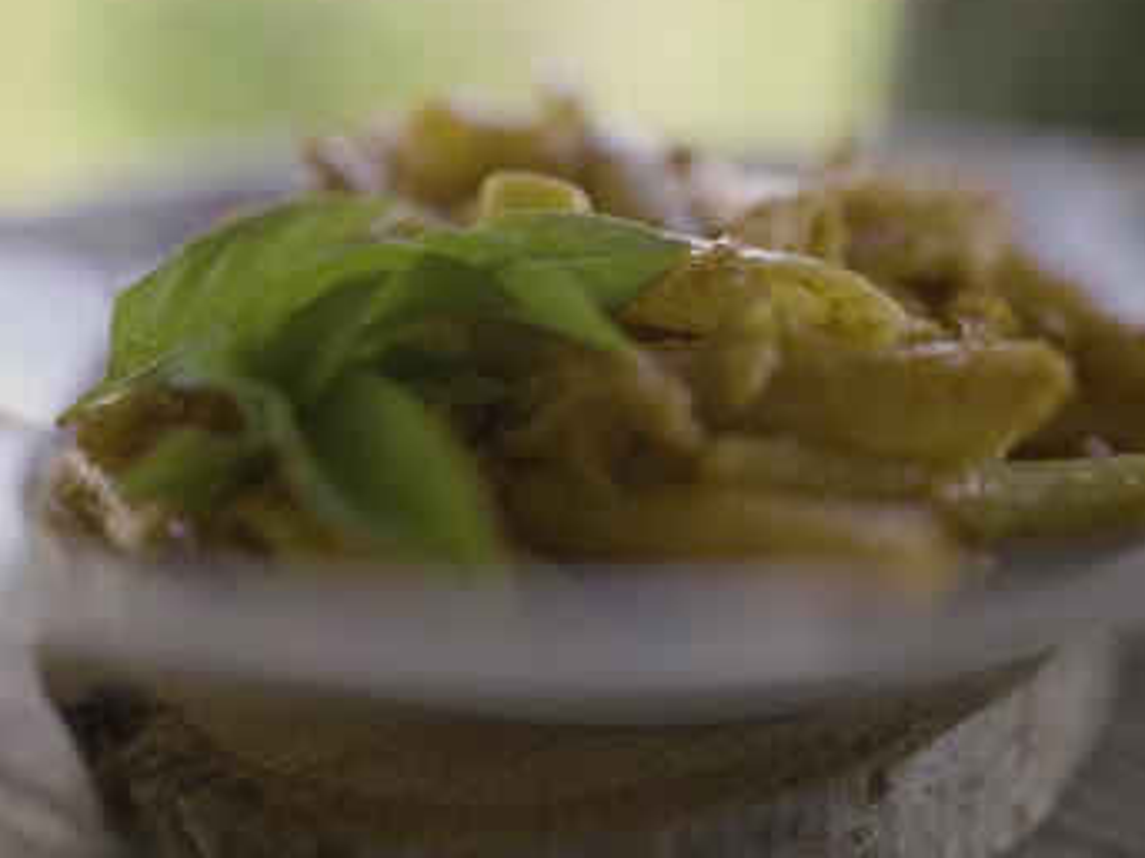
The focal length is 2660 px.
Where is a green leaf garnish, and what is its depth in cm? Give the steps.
Pixel: (355, 365)
Edge pixels: (61, 418), (682, 252)
Size in the image = sqrt((682 - 61)^2 + (418 - 252)^2) = 643 px
True size: about 7.1 cm
Distance from the camera = focal length * true size / size in the image = 2660 * 7.1 / 643 = 29.4 cm
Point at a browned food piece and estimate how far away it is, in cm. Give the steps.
Pixel: (732, 529)
Edge pixels: (509, 512), (963, 555)
Size in the image = sqrt((963 - 509)^2 + (555 - 512)^2) = 456 px
True size: about 4.8 cm
Distance from the camera = focal length * true size / size in the image = 2660 * 4.8 / 456 = 28.0 cm
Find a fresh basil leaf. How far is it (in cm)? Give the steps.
Pixel: (221, 282)
Edge pixels: (61, 418), (378, 198)
Size in the image = sqrt((378 - 61)^2 + (418 - 198)^2) = 386 px
True size: about 4.6 cm
Distance from the camera = focal length * true size / size in the image = 2660 * 4.6 / 386 = 31.7 cm
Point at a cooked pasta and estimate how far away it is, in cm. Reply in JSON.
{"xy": [635, 368], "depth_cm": 28.6}
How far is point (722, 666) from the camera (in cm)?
26.4
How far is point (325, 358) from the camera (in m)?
0.287
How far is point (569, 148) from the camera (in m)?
0.395
